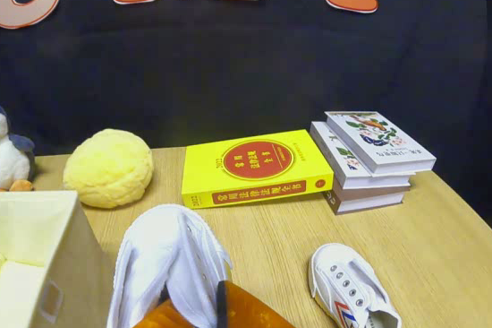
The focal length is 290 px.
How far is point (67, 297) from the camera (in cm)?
21.0
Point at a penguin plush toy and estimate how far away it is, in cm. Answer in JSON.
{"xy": [4, 150], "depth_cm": 50.9}
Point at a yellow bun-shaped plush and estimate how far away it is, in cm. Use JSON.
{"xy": [107, 172], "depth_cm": 45.5}
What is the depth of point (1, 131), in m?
0.490
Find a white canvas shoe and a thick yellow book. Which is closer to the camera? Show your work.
White canvas shoe: at (350, 293), depth ≈ 26.2 cm
Thick yellow book: at (258, 168), depth ≈ 51.1 cm
Depths: 26.2 < 51.1
Answer: white canvas shoe
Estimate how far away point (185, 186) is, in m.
0.495
